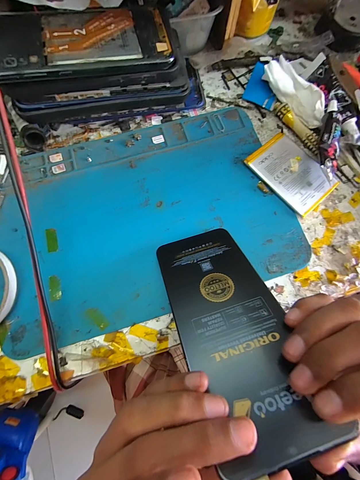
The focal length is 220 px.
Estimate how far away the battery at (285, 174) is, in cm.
23.7
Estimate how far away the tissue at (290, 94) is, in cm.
25.2
